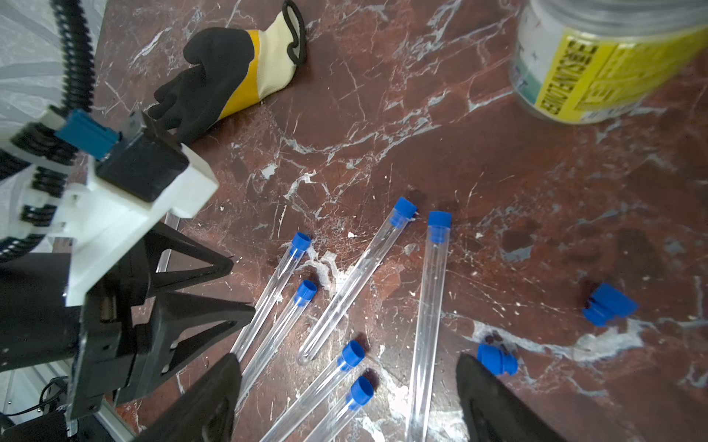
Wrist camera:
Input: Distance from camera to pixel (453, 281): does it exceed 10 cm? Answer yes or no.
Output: yes
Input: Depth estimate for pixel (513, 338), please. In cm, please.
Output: about 16.1 cm
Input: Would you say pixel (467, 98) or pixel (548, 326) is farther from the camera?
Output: pixel (467, 98)
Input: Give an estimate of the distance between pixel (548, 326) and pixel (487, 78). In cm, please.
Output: about 16.3 cm
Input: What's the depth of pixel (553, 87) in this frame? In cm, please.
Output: about 14.1 cm
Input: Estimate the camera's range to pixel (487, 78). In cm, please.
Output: about 18.4 cm
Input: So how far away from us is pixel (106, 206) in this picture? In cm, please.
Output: about 12.2 cm
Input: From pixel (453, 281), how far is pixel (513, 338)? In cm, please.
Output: about 4.7 cm
